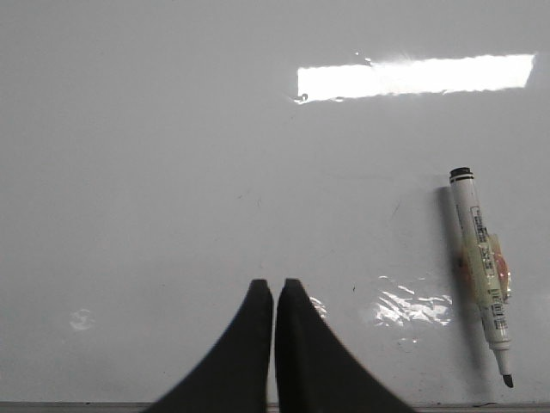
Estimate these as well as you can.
Q1. Tell me the distance between the camera and pixel <465, 307>.
A1. approximately 0.28 metres

Q2. Need depth of pixel <27, 365> from the camera.
A2. approximately 0.27 metres

Q3. How far off is pixel <522, 92> from whoever took this picture?
A3. approximately 0.32 metres

Q4. If you stretched a string from pixel <465, 307> straight to pixel <27, 365>, how long would it be?
A4. approximately 0.29 metres

Q5. depth from camera for pixel <131, 286>
A5. approximately 0.29 metres

Q6. Pixel <131, 286> is how far from pixel <207, 71>?
A6. approximately 0.17 metres

Q7. Which is farther from the spot the photo was taken from, pixel <207, 71> or pixel <323, 311>?
A7. pixel <207, 71>

Q8. Guess how far pixel <323, 190> is from the lens.
A8. approximately 0.30 metres

